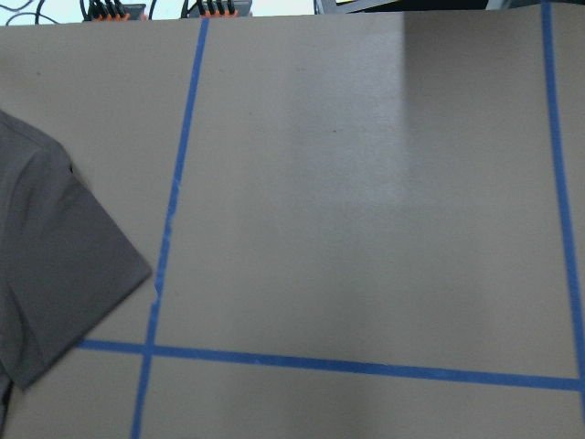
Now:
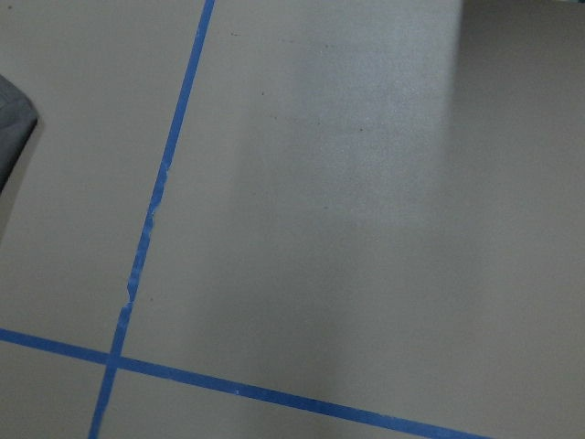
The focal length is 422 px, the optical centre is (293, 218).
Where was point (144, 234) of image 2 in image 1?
[165, 239]
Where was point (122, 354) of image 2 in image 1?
[156, 343]
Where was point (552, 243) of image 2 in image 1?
[507, 200]
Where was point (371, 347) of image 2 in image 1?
[367, 307]
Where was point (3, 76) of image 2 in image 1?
[34, 129]
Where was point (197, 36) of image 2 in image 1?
[192, 76]
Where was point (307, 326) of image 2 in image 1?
[311, 297]
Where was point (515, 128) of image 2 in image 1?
[462, 112]
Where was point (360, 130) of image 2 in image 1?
[334, 131]
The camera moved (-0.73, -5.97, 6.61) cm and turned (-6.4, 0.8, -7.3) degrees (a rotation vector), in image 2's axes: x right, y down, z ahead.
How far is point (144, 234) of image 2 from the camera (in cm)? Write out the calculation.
Match in image 1: (165, 239)
Lens distortion: small
With the camera's turn undone = (165, 239) rotated by (6.4, -0.8, 7.3) degrees = (160, 175)
Parallax in y = 175 − 234 = -59 px
Pixels from centre = 175 − 218 = -43 px
Depth = (focal length × move down − pixels from centre × move ahead) ÷ parallax = (422 × (-5.97) − (-43) × 6.61) ÷ (-59) = (-2519.34 − (-284.23)) ÷ (-59) = -2235.11 ÷ (-59) = 37.9 cm
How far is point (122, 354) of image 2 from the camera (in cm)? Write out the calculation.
Match in image 1: (156, 343)
Lens distortion: small
With the camera's turn undone = (156, 343) rotated by (6.4, -0.8, 7.3) degrees = (141, 276)
Parallax in y = 276 − 354 = -78 px
Pixels from centre = 276 − 218 = 58 px
Depth = (focal length × move down − pixels from centre × move ahead) ÷ parallax = (422 × (-5.97) − 58 × 6.61) ÷ (-78) = (-2519.34 − 383.38) ÷ (-78) = -2902.72 ÷ (-78) = 37.2 cm
